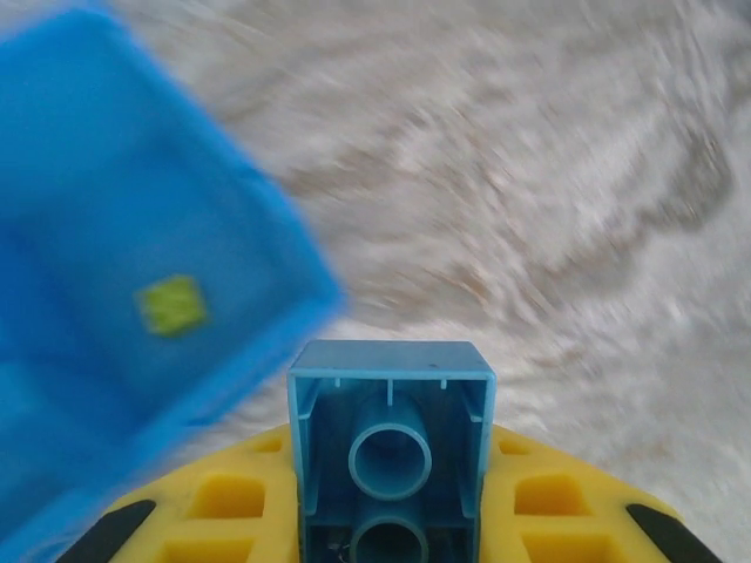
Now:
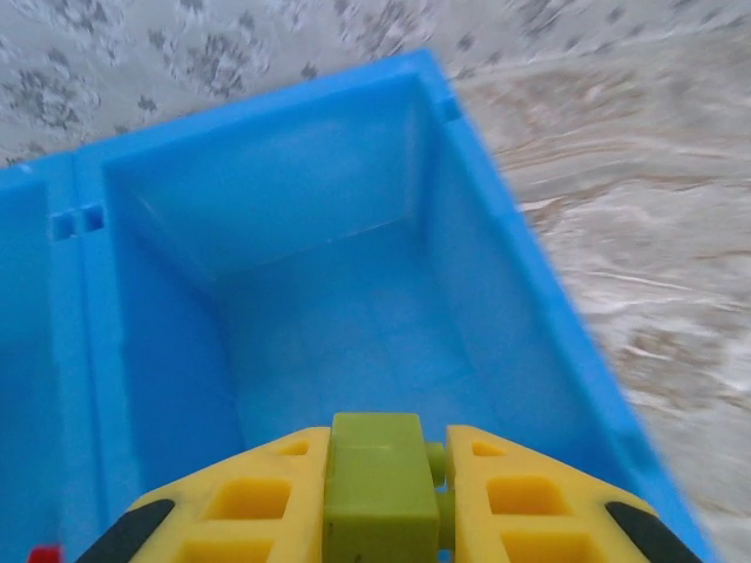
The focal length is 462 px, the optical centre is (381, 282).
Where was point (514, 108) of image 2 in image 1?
[224, 31]
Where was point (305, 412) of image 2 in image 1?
[121, 279]
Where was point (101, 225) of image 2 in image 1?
out of view
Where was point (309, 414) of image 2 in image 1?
[124, 280]
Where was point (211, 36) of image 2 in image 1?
out of view
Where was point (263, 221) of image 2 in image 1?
[33, 153]
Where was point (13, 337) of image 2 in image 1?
out of view
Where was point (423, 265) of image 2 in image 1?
[180, 158]
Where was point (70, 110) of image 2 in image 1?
out of view
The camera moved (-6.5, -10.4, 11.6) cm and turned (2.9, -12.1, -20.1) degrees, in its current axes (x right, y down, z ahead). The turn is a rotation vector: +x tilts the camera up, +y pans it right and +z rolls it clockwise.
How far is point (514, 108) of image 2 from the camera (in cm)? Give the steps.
In image 1: (224, 31)
Lens distortion: small
With the camera's turn undone = (224, 31) rotated by (-2.9, 12.1, 20.1) degrees = (413, 47)
Parallax in x = 413 - 514 = -101 px
Pixels from centre = 413 - 381 = 32 px
Depth = (focal length × move right - pixels from centre × move ahead) / parallax = (462 × (-6.5) - 32 × 11.6) / (-101) = (-3003 - 371.2) / (-101) = -3374.2 / (-101) = 33.4 cm
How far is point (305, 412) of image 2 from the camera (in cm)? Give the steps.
In image 1: (121, 279)
Lens distortion: small
With the camera's turn undone = (121, 279) rotated by (-2.9, 12.1, 20.1) degrees = (247, 236)
Parallax in y = 236 - 412 = -176 px
Pixels from centre = 236 - 282 = -46 px
Depth = (focal length × move down - pixels from centre × move ahead) / parallax = (462 × (-10.4) - (-46) × 11.6) / (-176) = (-4804.8 - (-533.6)) / (-176) = -4271.2 / (-176) = 24.3 cm
